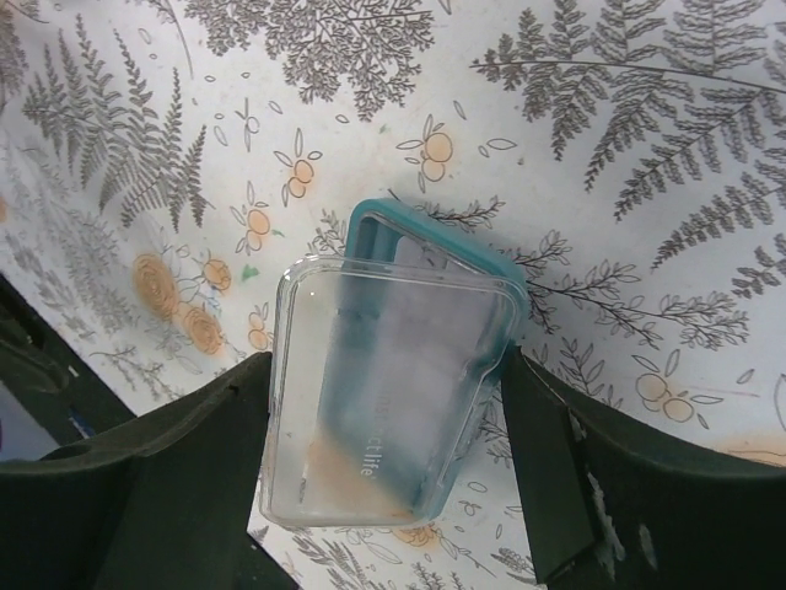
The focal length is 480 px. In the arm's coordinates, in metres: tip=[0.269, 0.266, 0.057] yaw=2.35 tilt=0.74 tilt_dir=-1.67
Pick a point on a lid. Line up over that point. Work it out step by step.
Lid: at (386, 353)
Spot straight below the gripper: (389, 362)
Gap right in the image ≈ 0.007 m
Gap up in the image ≈ 0.010 m
Image right, in the arm's axes = (cos(yaw), sin(yaw)) = (cos(2.35), sin(2.35)) = (-0.703, 0.711)
Image up, in the arm's axes = (-sin(yaw), cos(yaw)) = (-0.711, -0.703)
Move = gap right × image right + gap up × image up = 0.007 × (-0.703, 0.711) + 0.010 × (-0.711, -0.703) = (-0.012, -0.002) m
Target = tip + move = (0.269, 0.266) + (-0.012, -0.002) = (0.257, 0.264) m
Distance to move = √((-0.012)² + (-0.002)²) = 0.012 m
Lined up already (within 0.02 m)? 0.012 < 0.02, so yes
